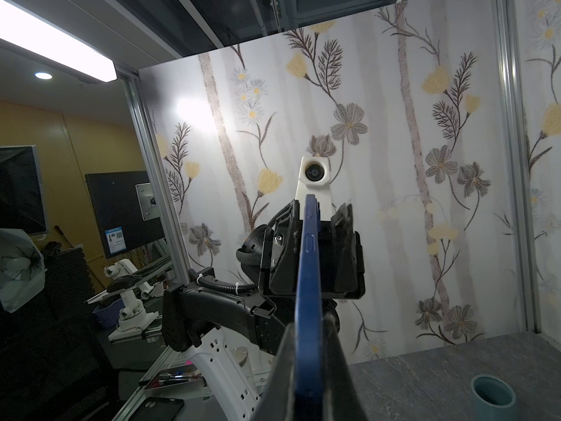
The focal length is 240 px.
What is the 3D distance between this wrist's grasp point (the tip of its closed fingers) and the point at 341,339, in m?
0.789

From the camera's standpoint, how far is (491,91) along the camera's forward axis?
0.588 meters

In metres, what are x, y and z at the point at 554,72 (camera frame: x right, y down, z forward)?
(0.638, -0.303, 0.467)

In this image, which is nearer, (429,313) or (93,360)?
(429,313)

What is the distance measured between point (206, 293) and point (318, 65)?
60.5cm

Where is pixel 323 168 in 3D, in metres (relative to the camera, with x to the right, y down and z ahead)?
(0.050, -0.045, 0.264)

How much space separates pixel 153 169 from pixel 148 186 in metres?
0.158

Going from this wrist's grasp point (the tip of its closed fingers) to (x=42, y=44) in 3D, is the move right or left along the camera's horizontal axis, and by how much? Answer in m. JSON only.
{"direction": "left", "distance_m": 0.430}

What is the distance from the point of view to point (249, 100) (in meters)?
0.690

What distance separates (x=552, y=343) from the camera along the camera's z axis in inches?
23.18

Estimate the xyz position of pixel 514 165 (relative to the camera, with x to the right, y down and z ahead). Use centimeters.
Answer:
(66.7, -11.9, 59.4)

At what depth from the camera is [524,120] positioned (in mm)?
561

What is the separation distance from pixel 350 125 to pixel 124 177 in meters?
0.709

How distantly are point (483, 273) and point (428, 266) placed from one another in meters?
0.171

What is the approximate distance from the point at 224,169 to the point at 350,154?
1.235 ft

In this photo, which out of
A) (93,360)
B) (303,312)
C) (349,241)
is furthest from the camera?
(93,360)

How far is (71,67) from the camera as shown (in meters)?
0.520

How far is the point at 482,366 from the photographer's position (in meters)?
0.590

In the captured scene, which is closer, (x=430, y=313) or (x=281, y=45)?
(x=281, y=45)

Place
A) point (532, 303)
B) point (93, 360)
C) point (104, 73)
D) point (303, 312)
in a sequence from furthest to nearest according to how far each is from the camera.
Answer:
point (93, 360), point (532, 303), point (104, 73), point (303, 312)

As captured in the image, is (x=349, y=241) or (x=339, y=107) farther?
(x=339, y=107)

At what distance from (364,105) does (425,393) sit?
0.730m

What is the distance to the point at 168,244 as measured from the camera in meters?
0.779

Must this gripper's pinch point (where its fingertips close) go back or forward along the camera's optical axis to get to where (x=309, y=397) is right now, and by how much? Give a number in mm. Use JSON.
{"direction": "back", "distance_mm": 29}

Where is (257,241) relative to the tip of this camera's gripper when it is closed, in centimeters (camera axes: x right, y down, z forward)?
(-3.9, -0.9, 22.7)

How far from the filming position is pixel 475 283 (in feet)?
2.250

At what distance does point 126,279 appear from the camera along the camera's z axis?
0.875 metres
